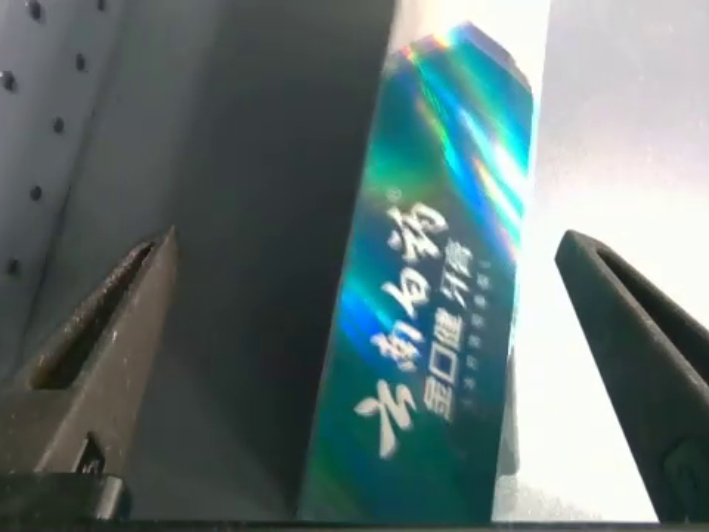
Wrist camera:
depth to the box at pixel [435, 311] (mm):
103
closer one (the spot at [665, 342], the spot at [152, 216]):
spot at [665, 342]
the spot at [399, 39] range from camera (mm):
118
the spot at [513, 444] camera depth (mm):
138
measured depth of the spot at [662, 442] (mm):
89
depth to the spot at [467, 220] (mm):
108
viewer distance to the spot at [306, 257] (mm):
158
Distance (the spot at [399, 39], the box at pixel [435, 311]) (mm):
66
